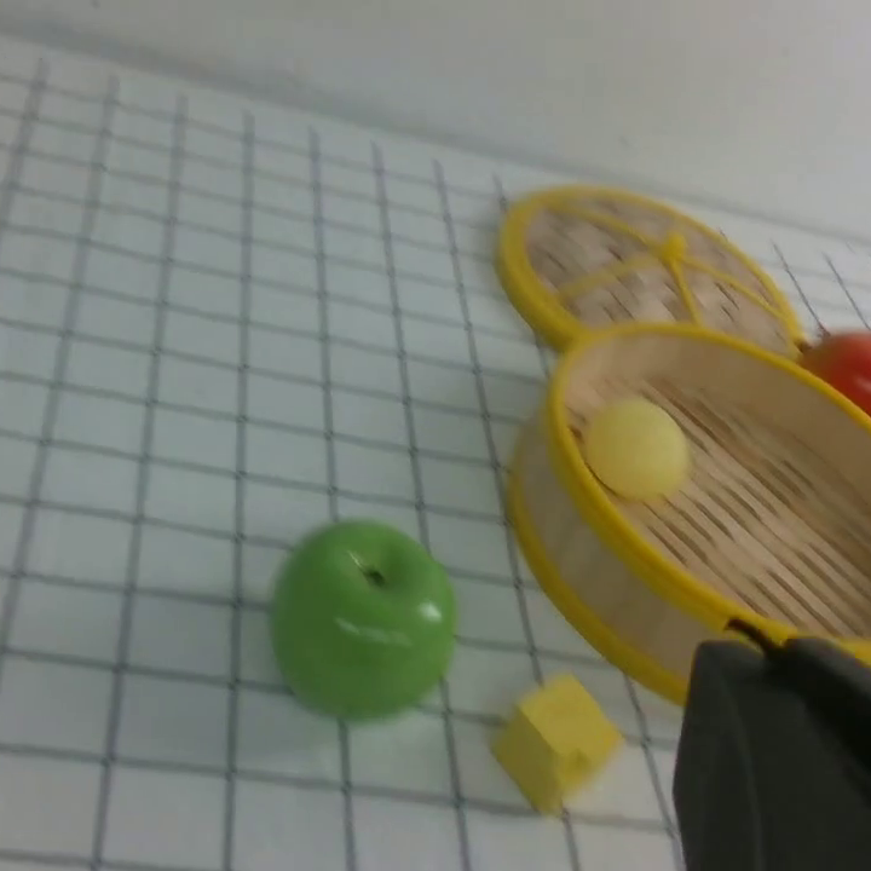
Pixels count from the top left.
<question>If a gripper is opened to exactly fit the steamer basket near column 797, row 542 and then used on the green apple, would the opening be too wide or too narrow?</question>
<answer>too wide</answer>
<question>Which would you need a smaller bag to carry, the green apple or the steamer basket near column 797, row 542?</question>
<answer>the green apple</answer>
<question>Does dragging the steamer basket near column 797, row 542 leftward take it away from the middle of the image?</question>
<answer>no</answer>
